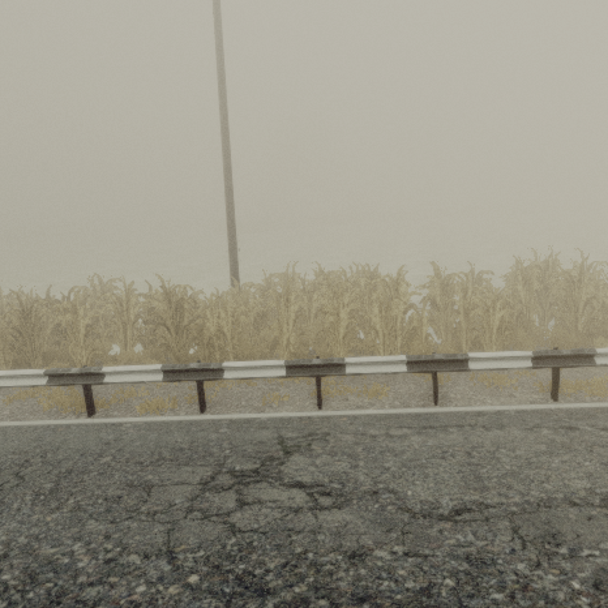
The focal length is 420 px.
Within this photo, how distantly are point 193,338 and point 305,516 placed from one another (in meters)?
6.45

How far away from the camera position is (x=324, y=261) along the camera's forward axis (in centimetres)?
2960

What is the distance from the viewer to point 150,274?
95.2 ft

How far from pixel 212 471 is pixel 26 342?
7.04m

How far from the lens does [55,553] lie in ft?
14.9

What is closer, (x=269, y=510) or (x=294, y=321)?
(x=269, y=510)

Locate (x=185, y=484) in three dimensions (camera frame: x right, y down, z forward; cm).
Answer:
(-139, 217, 538)

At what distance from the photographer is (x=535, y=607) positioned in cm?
330

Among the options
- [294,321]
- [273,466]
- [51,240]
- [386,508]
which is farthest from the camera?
[51,240]

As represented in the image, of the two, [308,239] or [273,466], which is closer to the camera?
[273,466]

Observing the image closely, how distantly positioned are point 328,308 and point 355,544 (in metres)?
5.07

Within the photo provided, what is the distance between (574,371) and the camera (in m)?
7.84

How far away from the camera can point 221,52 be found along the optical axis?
12277mm

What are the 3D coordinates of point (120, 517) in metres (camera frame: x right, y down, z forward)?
(-1.95, 2.30, 4.93)

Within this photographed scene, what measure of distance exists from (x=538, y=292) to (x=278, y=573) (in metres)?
10.1

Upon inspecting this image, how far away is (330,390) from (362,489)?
2.99 metres

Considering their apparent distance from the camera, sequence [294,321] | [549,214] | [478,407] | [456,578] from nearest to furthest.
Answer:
[456,578] → [478,407] → [294,321] → [549,214]

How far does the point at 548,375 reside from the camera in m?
7.79

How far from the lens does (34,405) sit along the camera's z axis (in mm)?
8677

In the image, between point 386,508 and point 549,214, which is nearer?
point 386,508

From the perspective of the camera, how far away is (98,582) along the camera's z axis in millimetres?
4121
